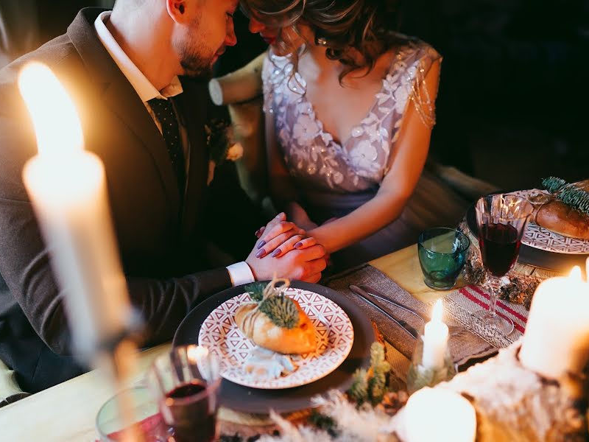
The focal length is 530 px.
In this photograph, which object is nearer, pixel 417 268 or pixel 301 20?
pixel 417 268

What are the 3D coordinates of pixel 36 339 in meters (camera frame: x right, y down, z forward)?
(-0.72, 0.33, 1.46)

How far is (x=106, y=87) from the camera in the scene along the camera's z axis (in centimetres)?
147

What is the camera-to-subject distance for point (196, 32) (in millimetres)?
1586

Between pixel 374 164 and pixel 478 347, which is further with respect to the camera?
pixel 374 164

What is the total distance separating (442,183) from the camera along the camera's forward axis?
248 cm

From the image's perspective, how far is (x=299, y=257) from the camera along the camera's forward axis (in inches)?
56.3

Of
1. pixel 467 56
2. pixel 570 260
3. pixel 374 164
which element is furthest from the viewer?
pixel 467 56

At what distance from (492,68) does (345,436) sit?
202 inches

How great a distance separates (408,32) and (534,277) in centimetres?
292

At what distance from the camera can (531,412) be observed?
0.77m

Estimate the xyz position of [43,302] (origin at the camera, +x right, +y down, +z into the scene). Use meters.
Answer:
(-0.58, 0.19, 1.22)

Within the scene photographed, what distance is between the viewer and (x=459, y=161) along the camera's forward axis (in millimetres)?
3161

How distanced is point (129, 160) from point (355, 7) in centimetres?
91

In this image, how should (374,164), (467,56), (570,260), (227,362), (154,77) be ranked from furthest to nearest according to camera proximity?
(467,56) > (374,164) > (154,77) > (570,260) > (227,362)

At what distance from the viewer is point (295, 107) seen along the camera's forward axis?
7.09 ft

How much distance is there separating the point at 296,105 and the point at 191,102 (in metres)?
0.50

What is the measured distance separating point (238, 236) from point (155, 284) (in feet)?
3.35

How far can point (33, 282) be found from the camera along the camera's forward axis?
1211mm

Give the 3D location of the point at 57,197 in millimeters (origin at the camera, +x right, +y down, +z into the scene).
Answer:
(-186, -19, 414)

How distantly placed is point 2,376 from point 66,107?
1.18 m

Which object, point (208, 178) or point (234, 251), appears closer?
point (208, 178)

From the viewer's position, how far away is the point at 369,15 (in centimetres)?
187
